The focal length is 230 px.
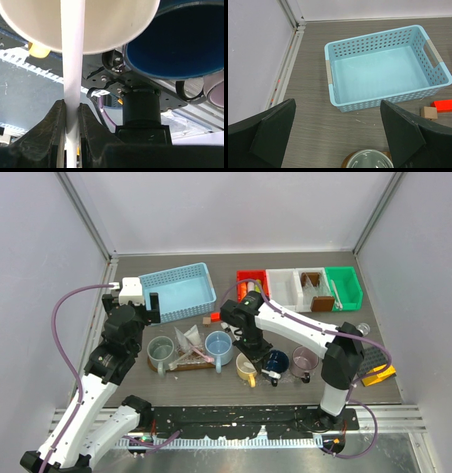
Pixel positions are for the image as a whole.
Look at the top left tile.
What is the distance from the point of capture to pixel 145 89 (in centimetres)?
39.2

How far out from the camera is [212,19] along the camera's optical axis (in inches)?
7.98

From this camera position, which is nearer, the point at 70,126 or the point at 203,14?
the point at 70,126

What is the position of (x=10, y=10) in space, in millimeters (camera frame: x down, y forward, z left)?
(-39, 112, 53)

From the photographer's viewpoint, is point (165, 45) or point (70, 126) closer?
point (70, 126)

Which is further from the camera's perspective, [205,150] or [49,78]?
[49,78]

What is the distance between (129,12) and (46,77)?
0.286 m

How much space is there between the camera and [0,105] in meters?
0.503

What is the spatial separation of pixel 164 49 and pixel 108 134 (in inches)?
5.74

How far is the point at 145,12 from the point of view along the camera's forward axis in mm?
119

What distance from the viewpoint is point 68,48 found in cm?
10.0

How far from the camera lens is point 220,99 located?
0.252 meters

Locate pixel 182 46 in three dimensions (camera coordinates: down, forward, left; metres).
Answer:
(-0.034, 0.216, -0.062)

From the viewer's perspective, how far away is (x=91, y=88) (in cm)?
40.7

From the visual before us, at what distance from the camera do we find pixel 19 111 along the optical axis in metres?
0.542

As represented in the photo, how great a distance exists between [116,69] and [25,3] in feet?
0.780

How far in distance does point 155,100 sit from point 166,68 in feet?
0.624
